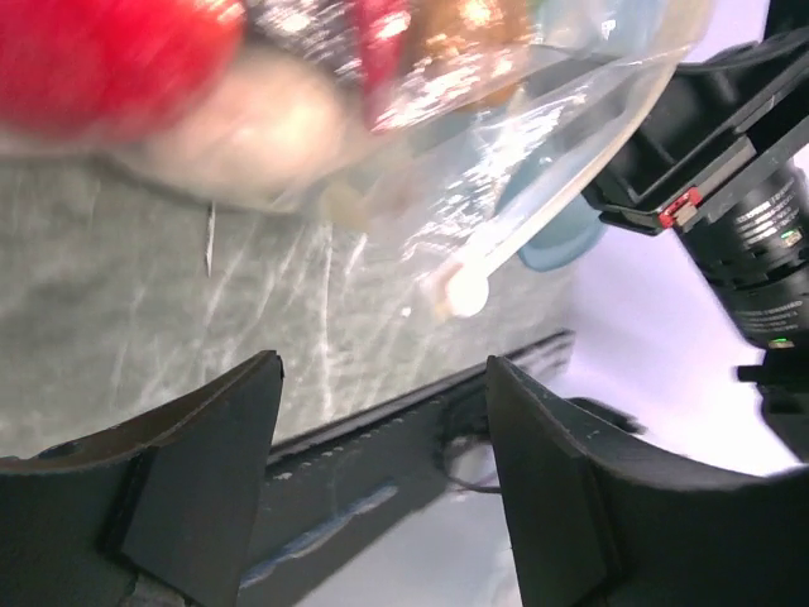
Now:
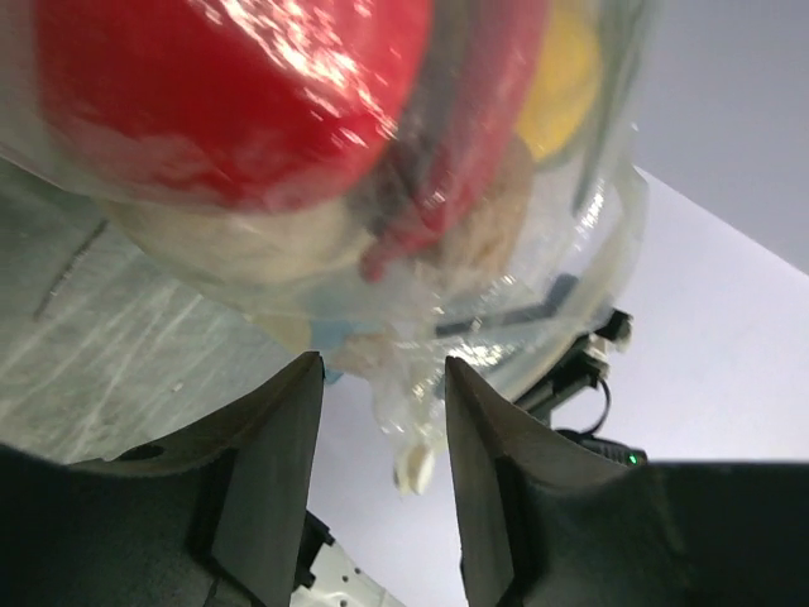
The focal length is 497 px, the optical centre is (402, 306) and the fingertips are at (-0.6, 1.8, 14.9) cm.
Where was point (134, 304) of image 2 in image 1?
[295, 246]
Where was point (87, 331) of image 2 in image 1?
[264, 277]
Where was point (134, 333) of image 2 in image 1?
[315, 271]
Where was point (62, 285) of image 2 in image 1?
[210, 245]
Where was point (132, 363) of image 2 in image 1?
[331, 297]
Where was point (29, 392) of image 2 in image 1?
[245, 330]
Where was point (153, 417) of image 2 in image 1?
[396, 341]
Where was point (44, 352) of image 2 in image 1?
[235, 298]
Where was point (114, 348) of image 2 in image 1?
[302, 287]
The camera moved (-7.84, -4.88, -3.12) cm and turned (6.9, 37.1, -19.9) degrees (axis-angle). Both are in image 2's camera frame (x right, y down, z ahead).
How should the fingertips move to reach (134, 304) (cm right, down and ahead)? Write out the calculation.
Match in image 1: (295, 246)
Lens distortion: small
With the camera's turn undone = (295, 246) rotated by (-6.9, -37.1, 19.9) degrees = (-123, 173)
Parallax in x = -123 - 134 = -257 px
Pixels from centre = -123 - 402 = -525 px
Depth = (focal length * move right - pixels from centre * move ahead) / parallax = (497 * (-7.84) - (-525) * (-3.12)) / (-257) = (-3896.48 - 1638) / (-257) = -5534.48 / (-257) = 21.5 cm
Right of the camera ~ -11.7 cm
Down from the camera ~ -0.1 cm
Offset = (right, down, depth) - fingertips = (-11.7, -0.1, 21.5) - (-0.6, 1.8, 14.9) = (-11.1, -1.9, 6.6) cm
Would closing now pinch that exact spot? no
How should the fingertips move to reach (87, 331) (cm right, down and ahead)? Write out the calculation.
Match in image 1: (264, 277)
Lens distortion: small
With the camera's turn undone = (264, 277) rotated by (-6.9, -37.1, 19.9) degrees = (-211, 191)
Parallax in x = -211 - 87 = -298 px
Pixels from centre = -211 - 402 = -613 px
Depth = (focal length * move right - pixels from centre * move ahead) / parallax = (497 * (-7.84) - (-613) * (-3.12)) / (-298) = (-3896.48 - 1912.56) / (-298) = -5809.04 / (-298) = 19.5 cm
Right of the camera = (x - centre x) * depth / focal length = (87 - 402) * 19.5 / 497 = -12.4 cm
Down from the camera = (y - centre y) * depth / focal length = (331 - 306) * 19.5 / 497 = 1.0 cm
Offset = (right, down, depth) - fingertips = (-12.4, 1.0, 19.5) - (-0.6, 1.8, 14.9) = (-11.8, -0.8, 4.6) cm
Would closing now pinch that exact spot? no
